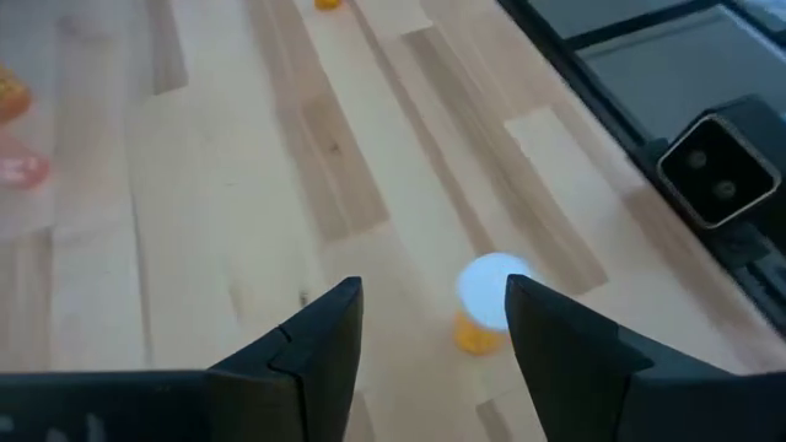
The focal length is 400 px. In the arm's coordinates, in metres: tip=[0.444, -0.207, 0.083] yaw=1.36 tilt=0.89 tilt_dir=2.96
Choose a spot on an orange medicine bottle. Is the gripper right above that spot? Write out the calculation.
Orange medicine bottle: at (489, 306)
Going straight down, the gripper lands at: (426, 360)
Gap right in the picture ≈ 0.020 m
Gap up in the picture ≈ 0.004 m
Picture right, in the arm's axes = (cos(yaw), sin(yaw)) = (cos(1.36), sin(1.36)) = (0.209, 0.978)
Picture up, in the arm's axes = (-sin(yaw), cos(yaw)) = (-0.978, 0.209)
Move = gap right × picture right + gap up × picture up = 0.020 × (0.209, 0.978) + 0.004 × (-0.978, 0.209) = (0.000, 0.020) m
Target = tip + move = (0.444, -0.207) + (0.000, 0.020) = (0.444, -0.187) m
Distance to move = √(0.000² + 0.020²) = 0.02000 m
Lined up (within 0.02 m)? 0.02000 ≥ 0.02, so no
